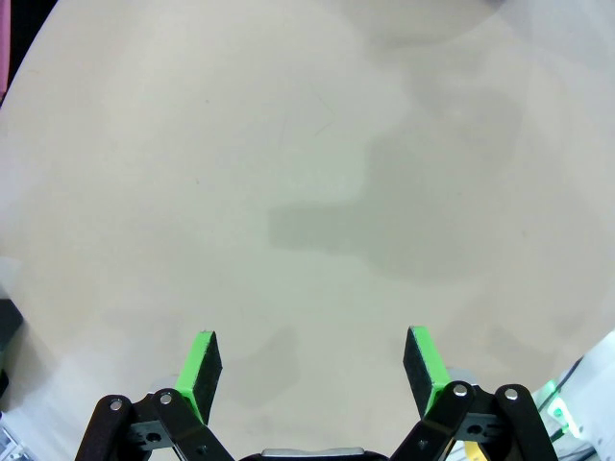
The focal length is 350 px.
**Question:** Of the point at [437, 24] and the point at [196, 229], which sits deeper in the scene?
**Answer:** the point at [196, 229]

**Question:** Checking: how far is the table at pixel [307, 144] from my camera right now? Roughly is fine. Don't use digits.
**Answer:** nine inches

**Question:** camera to the point at [416, 234] distance pls
Roughly is fine. Don't use digits.
**Answer:** nine inches

**Question:** Could you figure out which of the point at [193, 126] and the point at [114, 266] is farther away?
**Answer:** the point at [114, 266]

**Question:** Compute the depth of the point at [66, 55] in camera coordinates. Roughly is fine. Don't use digits.
**Answer:** nine inches

